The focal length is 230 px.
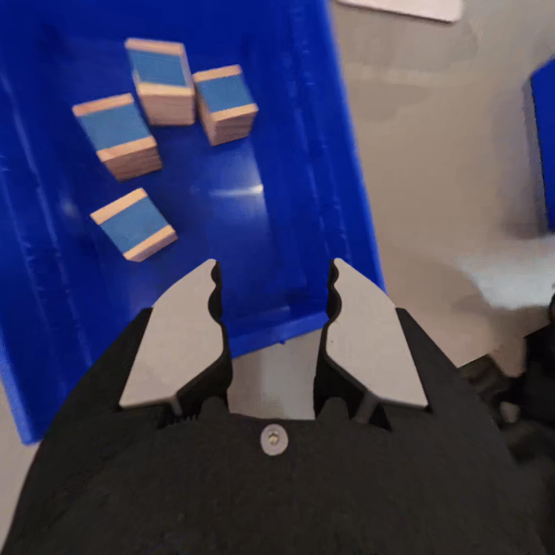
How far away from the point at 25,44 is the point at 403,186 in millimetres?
373

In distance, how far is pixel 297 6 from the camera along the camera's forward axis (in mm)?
171

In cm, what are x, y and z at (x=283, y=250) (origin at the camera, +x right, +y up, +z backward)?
(0.7, 2.9, -25.0)

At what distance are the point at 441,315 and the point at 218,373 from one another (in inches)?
14.21

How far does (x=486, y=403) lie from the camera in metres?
0.445

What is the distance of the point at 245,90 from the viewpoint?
0.645ft

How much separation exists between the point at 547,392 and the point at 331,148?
0.584 m

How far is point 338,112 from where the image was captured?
0.160m

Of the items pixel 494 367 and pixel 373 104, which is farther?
pixel 494 367

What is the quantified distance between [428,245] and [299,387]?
254 millimetres

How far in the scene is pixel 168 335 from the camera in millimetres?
78

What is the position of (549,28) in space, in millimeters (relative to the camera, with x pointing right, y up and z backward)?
(474, 433, -405)

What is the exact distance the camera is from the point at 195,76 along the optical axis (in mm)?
184

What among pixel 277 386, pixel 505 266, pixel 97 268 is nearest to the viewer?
pixel 97 268

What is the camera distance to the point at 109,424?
5.5 centimetres

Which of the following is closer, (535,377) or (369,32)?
(369,32)

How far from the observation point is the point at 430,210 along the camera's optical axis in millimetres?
320

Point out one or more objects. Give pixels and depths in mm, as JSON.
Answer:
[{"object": "blue bin", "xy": [330, 150], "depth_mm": 177}]
